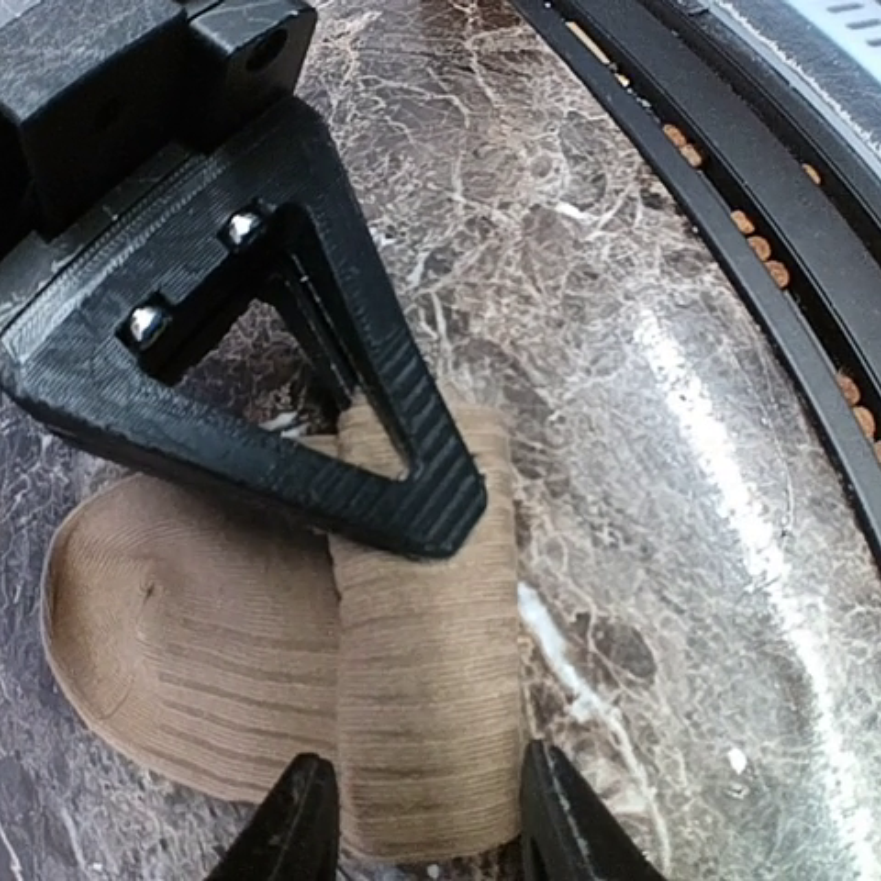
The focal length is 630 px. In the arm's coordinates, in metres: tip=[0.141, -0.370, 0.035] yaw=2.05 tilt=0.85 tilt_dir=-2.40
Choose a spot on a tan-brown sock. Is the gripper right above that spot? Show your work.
Tan-brown sock: at (432, 729)
Where the gripper would land: (441, 765)
Offset right in the picture ≈ -0.001 m
Offset up in the picture ≈ 0.006 m
Picture right, in the arm's axes = (cos(yaw), sin(yaw)) = (cos(2.05), sin(2.05)) = (-0.461, 0.887)
Picture up, in the arm's axes = (-sin(yaw), cos(yaw)) = (-0.887, -0.461)
Move = offset right × picture right + offset up × picture up = -0.001 × (-0.461, 0.887) + 0.006 × (-0.887, -0.461) = (-0.005, -0.004) m
New position = tip + move = (0.141, -0.370) + (-0.005, -0.004) = (0.136, -0.374) m
Length of the move = √((-0.005)² + (-0.004)²) = 0.006 m
Lined up (within 0.02 m)? 0.006 < 0.02, so yes
